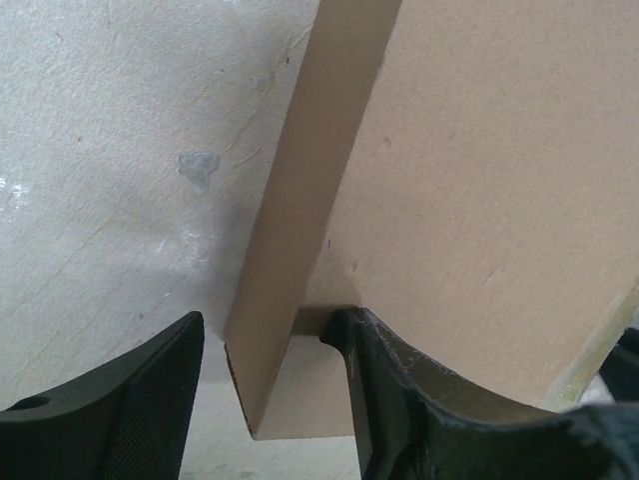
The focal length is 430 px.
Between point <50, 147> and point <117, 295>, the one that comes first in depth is point <50, 147>.
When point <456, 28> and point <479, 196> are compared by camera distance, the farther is point <479, 196>.
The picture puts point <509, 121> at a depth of 13.8 centimeters.
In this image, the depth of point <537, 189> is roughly 15.4 centimeters.
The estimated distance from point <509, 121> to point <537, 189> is 3.0 centimeters.
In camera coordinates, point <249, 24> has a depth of 15.6 centimeters.
